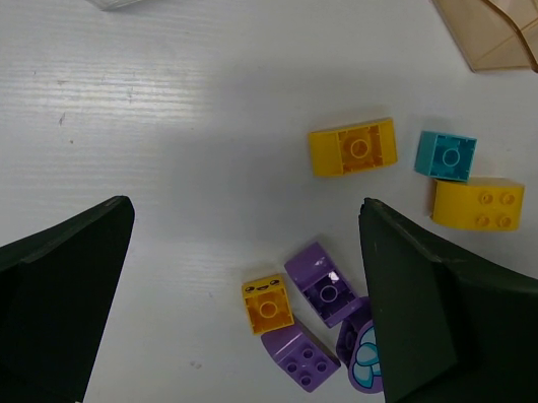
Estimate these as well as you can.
If paint floods the photo upward from the bottom, does the purple brick seen at column 295, row 349 stay clear of it longer than the small yellow lego seen at column 482, row 204? -> no
If I nudge the small yellow lego seen at column 482, row 204 horizontally to increase its separation from the gripper, does it move left or right? -> right
If the aim is to nudge the yellow brick seen at column 358, row 148 so it ends up nearer the small yellow lego seen at column 482, row 204, should the gripper contact the yellow brick seen at column 358, row 148 on its left or right side from the camera's perspective? -> left
Which of the yellow brick seen at column 358, row 148 or the purple brick seen at column 295, row 349 leaves more empty space between itself and the top of the image? -> the purple brick
